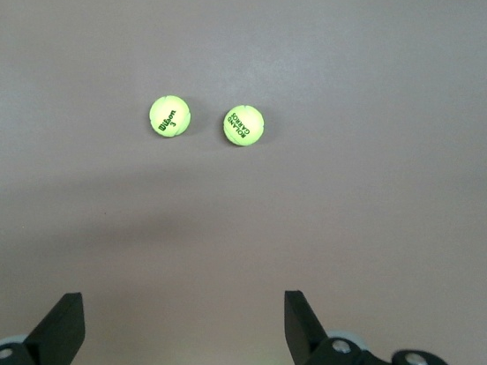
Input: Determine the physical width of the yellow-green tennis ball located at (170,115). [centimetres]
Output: I'd say 7 cm.
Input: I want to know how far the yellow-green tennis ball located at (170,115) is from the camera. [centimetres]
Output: The depth is 55 cm.
